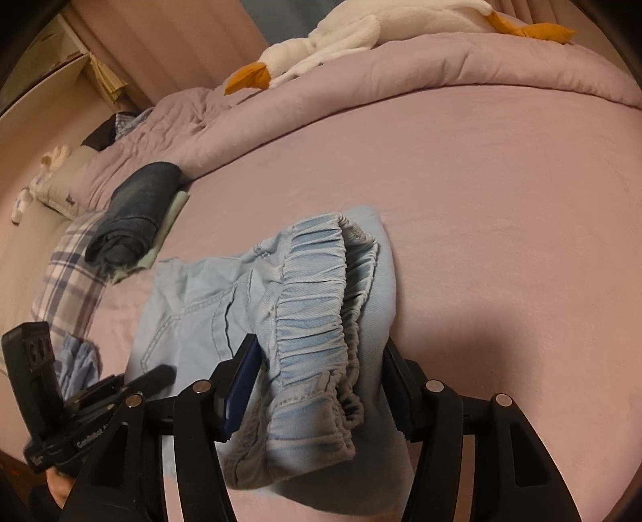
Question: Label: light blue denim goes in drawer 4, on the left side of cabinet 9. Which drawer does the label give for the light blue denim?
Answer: The label says the light blue denim goes in drawer 4.

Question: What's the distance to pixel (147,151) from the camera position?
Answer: 62.8 centimeters.

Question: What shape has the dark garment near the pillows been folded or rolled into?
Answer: A compact, rounded oblong bundle

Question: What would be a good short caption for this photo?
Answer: Gripper over folded clothes on a bed

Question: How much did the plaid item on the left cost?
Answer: The photo doesn't show its price, so I can't tell.

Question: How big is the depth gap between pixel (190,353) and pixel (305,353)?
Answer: 6.5 centimeters.

